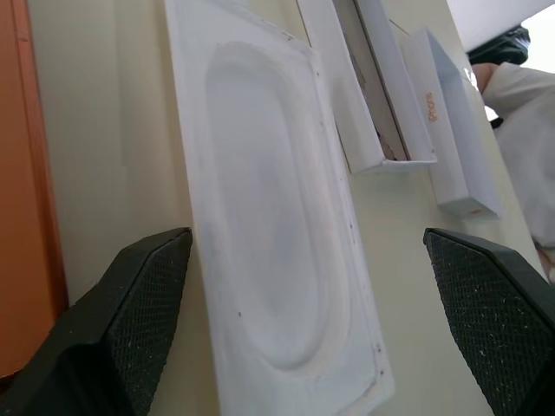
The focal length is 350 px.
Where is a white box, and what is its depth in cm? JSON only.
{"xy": [465, 190], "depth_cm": 28.4}
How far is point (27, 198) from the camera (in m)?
0.07
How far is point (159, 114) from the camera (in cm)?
10.9
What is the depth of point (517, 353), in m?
0.06
